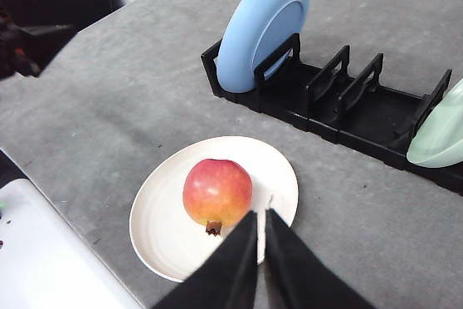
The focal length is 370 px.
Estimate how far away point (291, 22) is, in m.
0.536
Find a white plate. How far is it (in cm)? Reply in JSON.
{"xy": [167, 246], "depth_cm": 42.6}
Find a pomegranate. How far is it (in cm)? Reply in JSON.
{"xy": [216, 193], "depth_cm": 39.2}
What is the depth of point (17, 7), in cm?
147.5
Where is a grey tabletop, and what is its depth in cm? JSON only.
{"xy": [138, 76], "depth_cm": 70.5}
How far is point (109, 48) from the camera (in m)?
0.799
